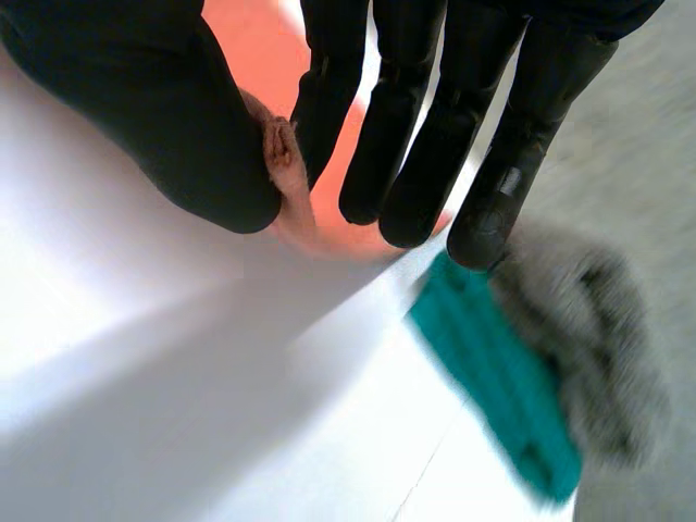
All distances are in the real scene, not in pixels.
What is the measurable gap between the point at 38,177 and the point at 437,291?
259mm

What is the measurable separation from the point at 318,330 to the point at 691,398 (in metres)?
0.646

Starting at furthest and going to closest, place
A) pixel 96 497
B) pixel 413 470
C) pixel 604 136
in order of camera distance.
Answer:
pixel 604 136 > pixel 413 470 > pixel 96 497

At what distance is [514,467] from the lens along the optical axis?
315 mm

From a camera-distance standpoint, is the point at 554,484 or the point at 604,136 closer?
the point at 554,484

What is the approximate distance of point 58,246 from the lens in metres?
0.197

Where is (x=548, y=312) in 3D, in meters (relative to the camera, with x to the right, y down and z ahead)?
(0.139, 0.037, 0.290)

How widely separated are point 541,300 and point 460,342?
6.4cm

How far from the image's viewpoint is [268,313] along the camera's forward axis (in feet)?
0.834

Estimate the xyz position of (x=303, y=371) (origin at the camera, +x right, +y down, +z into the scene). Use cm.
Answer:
(-2.3, 6.6, 24.9)

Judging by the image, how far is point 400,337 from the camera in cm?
31.8

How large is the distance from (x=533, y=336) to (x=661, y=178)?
420mm

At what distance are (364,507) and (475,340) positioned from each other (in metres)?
0.141

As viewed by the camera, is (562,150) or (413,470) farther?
(562,150)

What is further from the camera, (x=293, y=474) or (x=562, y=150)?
(x=562, y=150)

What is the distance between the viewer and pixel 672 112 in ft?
1.768

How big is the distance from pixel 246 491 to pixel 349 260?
17.8 cm

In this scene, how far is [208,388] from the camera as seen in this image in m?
0.207

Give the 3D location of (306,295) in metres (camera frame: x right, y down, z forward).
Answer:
(-0.025, 0.025, 0.282)

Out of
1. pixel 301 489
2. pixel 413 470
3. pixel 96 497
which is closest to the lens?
pixel 96 497

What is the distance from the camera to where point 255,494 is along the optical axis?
195 millimetres

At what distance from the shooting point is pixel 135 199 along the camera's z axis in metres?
0.237

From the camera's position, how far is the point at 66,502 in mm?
153
